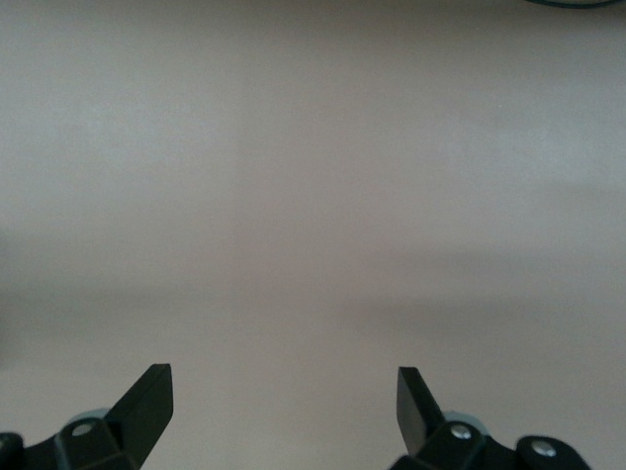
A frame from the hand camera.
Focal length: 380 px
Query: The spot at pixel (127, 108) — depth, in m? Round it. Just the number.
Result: 0.51
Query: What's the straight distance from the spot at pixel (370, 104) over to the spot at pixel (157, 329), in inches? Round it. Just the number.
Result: 17
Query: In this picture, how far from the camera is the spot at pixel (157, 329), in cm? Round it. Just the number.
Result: 55
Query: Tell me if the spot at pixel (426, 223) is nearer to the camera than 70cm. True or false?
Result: True
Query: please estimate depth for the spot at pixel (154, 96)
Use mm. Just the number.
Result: 505
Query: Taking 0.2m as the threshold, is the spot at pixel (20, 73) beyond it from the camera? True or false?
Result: True
